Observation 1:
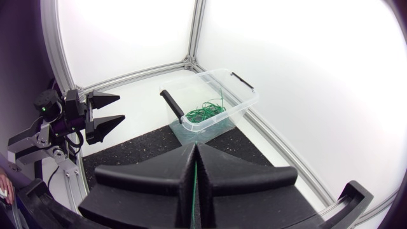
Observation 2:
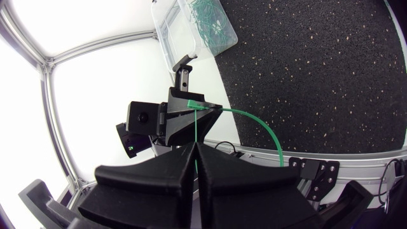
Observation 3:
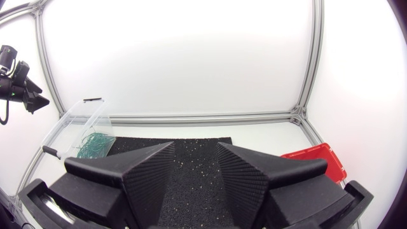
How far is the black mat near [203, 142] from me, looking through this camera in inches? 20.1
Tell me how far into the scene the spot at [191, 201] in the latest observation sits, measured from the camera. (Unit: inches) 12.9
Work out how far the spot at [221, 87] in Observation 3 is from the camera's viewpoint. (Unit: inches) 21.9
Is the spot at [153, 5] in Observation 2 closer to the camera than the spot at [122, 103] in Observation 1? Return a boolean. True
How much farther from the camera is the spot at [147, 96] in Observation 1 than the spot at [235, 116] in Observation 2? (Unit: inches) 4.9
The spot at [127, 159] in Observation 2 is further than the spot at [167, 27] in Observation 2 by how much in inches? 9.3
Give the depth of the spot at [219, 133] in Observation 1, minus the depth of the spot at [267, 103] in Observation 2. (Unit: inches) 5.2
